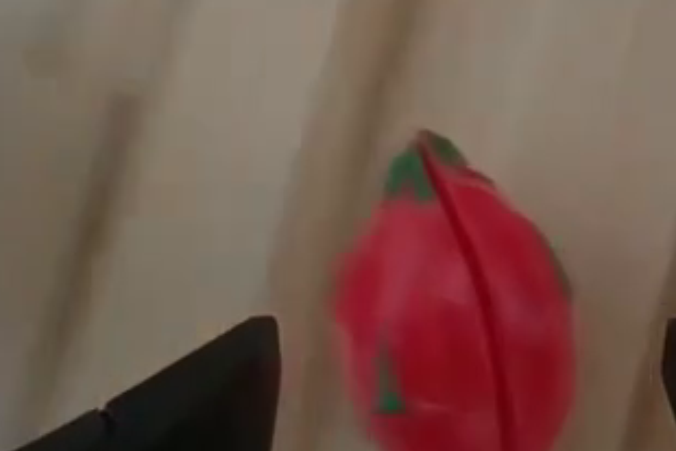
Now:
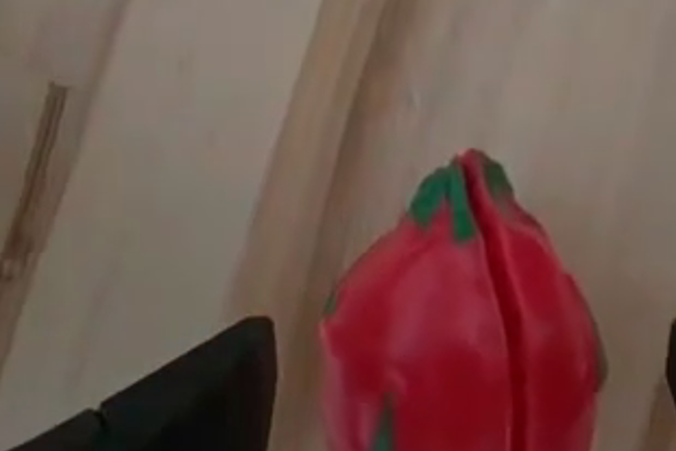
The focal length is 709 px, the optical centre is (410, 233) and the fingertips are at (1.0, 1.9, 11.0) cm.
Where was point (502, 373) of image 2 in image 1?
[475, 314]
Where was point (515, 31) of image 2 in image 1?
[505, 32]
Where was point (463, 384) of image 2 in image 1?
[444, 327]
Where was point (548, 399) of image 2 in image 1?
[525, 332]
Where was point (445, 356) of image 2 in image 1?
[433, 300]
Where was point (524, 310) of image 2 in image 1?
[484, 257]
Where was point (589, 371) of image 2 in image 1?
[557, 302]
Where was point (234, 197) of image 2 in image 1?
[264, 196]
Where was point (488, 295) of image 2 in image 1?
[455, 251]
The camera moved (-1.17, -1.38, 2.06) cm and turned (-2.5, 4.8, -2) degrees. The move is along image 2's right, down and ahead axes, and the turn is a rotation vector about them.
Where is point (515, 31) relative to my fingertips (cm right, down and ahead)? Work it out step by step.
Match in image 1: (505, 32)
Lens distortion: small
With the camera's turn undone = (505, 32) rotated by (2.5, -4.8, 2) degrees = (453, 2)
Parallax in x = 453 − 515 = -62 px
Pixels from centre = 453 − 410 = 43 px
Depth = (focal length × move right − pixels from centre × move ahead) ÷ parallax = (709 × (-1.17) − 43 × 2.06) ÷ (-62) = (-829.53 − 88.58) ÷ (-62) = -918.11 ÷ (-62) = 14.8 cm
Right of the camera = (x − centre x) × depth ÷ focal length = (515 − 410) × 14.8 ÷ 709 = 2.2 cm
Down from the camera = (y − centre y) × depth ÷ focal length = (31 − 233) × 14.8 ÷ 709 = -4.2 cm
Offset = (right, down, depth) − fingertips = (2.2, -4.2, 14.8) − (1.0, 1.9, 11.0) = (1.2, -6.1, 3.8) cm
Between the fingers? no
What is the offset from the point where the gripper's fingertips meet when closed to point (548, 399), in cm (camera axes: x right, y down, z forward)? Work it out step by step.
Match in image 1: (525, 332)
Lens distortion: small
With the camera's turn undone = (525, 332) rotated by (2.5, -4.8, 2) degrees = (461, 303)
Parallax in y = 303 − 399 = -96 px
Pixels from centre = 303 − 233 = 70 px
Depth = (focal length × move down − pixels from centre × move ahead) ÷ parallax = (709 × (-1.38) − 70 × 2.06) ÷ (-96) = (-978.42 − 144.2) ÷ (-96) = -1122.62 ÷ (-96) = 11.7 cm
Right of the camera = (x − centre x) × depth ÷ focal length = (548 − 410) × 11.7 ÷ 709 = 2.3 cm
Down from the camera = (y − centre y) × depth ÷ focal length = (399 − 233) × 11.7 ÷ 709 = 2.7 cm
Offset = (right, down, depth) − fingertips = (2.3, 2.7, 11.7) − (1.0, 1.9, 11.0) = (1.3, 0.8, 0.7) cm
Between the fingers? maybe
